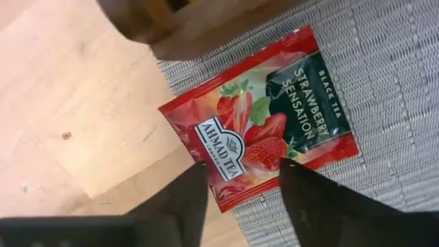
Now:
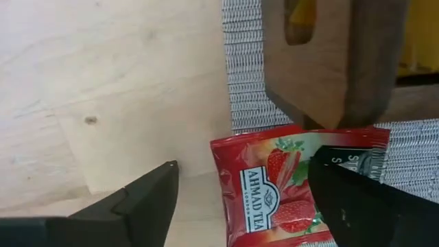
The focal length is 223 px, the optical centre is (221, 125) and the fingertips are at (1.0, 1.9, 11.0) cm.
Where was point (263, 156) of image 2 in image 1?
[212, 107]
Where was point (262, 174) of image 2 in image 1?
[216, 124]
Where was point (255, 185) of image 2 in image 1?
[213, 136]
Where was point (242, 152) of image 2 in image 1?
[190, 110]
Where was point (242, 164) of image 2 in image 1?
[194, 120]
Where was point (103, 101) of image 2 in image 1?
[69, 115]
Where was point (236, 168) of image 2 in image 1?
[190, 126]
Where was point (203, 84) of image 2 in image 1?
[139, 70]
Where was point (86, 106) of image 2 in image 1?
[59, 125]
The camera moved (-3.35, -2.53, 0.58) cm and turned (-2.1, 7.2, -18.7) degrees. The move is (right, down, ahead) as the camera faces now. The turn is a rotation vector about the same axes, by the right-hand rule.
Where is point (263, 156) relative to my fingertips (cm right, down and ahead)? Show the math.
Match in image 1: (212, 107)
Lens distortion: small
Without the rotation = (212, 107) rotated by (2.1, -7.2, 18.7) degrees = (192, 92)
Parallax in x = 192 - 263 = -71 px
Pixels from centre = 192 - 221 = -29 px
Depth = (focal length * move right - pixels from centre * move ahead) / parallax = (223 * (-3.35) - (-29) * 0.58) / (-71) = (-747.05 - (-16.82)) / (-71) = -730.23 / (-71) = 10.3 cm
Right of the camera = (x - centre x) * depth / focal length = (263 - 221) * 10.3 / 223 = 1.9 cm
Down from the camera = (y - centre y) * depth / focal length = (156 - 125) * 10.3 / 223 = 1.4 cm
Offset = (right, down, depth) - fingertips = (1.9, 1.4, 10.3) - (1.0, 1.9, 11.0) = (0.9, -0.5, -0.7) cm
Between the fingers? yes
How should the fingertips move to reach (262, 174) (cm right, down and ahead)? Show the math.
Match in image 1: (216, 124)
Lens distortion: small
Without the rotation = (216, 124) rotated by (2.1, -7.2, 18.7) degrees = (190, 110)
Parallax in x = 190 - 262 = -72 px
Pixels from centre = 190 - 221 = -31 px
Depth = (focal length * move right - pixels from centre * move ahead) / parallax = (223 * (-3.35) - (-31) * 0.58) / (-72) = (-747.05 - (-17.98)) / (-72) = -729.07 / (-72) = 10.1 cm
Right of the camera = (x - centre x) * depth / focal length = (262 - 221) * 10.1 / 223 = 1.9 cm
Down from the camera = (y - centre y) * depth / focal length = (174 - 125) * 10.1 / 223 = 2.2 cm
Offset = (right, down, depth) - fingertips = (1.9, 2.2, 10.1) - (1.0, 1.9, 11.0) = (0.9, 0.3, -0.9) cm
Between the fingers? yes
